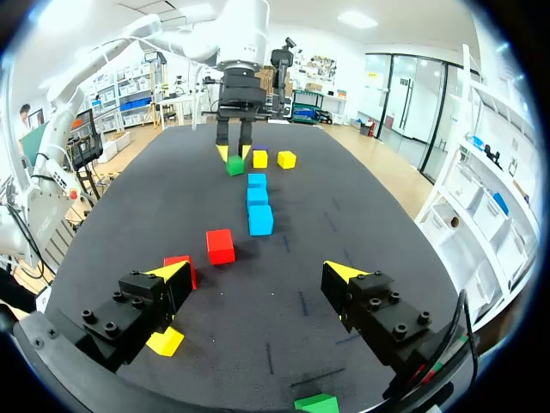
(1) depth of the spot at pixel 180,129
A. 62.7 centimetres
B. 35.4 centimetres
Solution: A
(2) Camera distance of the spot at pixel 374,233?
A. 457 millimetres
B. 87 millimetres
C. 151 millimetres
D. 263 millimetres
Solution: D
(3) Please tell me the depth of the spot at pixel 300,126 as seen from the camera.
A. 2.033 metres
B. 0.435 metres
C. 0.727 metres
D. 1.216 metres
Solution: C
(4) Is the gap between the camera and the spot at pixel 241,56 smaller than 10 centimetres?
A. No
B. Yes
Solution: A
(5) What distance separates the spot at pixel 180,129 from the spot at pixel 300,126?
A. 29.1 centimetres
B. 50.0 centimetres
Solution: B
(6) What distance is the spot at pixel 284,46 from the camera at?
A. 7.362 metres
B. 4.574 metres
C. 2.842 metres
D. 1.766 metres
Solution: D
